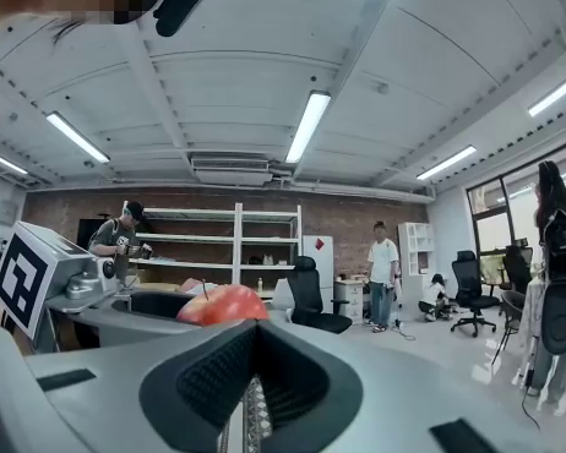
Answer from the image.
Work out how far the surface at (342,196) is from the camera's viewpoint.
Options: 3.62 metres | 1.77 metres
3.62 metres
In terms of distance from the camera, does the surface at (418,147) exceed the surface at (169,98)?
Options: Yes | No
Yes
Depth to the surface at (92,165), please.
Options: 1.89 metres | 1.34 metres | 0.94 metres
1.89 metres
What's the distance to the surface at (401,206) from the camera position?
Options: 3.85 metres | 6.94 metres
3.85 metres
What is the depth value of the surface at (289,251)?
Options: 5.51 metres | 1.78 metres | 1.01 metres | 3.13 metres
3.13 metres
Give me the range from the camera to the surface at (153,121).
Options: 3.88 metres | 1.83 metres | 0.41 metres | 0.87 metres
1.83 metres
